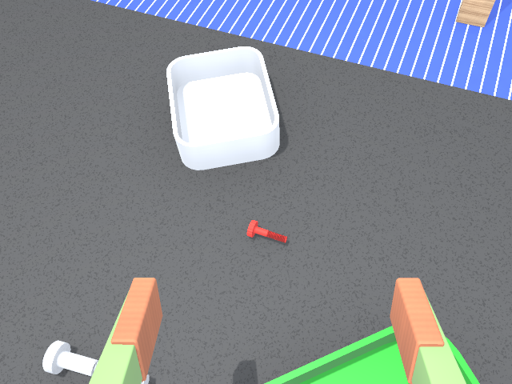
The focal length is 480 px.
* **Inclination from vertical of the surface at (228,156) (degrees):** 0°
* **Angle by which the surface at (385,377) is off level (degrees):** 0°
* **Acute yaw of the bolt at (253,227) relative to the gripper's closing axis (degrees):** 21°
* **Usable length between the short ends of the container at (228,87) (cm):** 7.4 cm
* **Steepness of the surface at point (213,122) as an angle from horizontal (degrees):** 0°
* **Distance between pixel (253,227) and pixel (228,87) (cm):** 11.6 cm
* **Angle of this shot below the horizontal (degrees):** 58°
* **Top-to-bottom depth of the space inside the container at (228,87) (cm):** 2.1 cm
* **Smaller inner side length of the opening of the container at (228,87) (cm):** 5.9 cm
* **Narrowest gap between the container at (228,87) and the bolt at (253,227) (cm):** 4.5 cm
